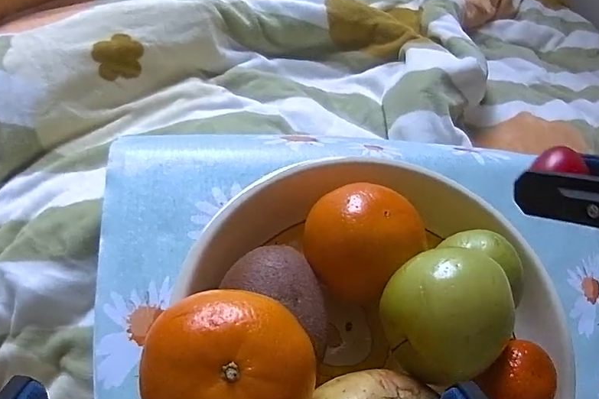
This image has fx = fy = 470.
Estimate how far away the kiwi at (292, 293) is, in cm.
20.0
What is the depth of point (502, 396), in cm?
15.9
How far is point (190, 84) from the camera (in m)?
0.561
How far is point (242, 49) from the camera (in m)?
0.597
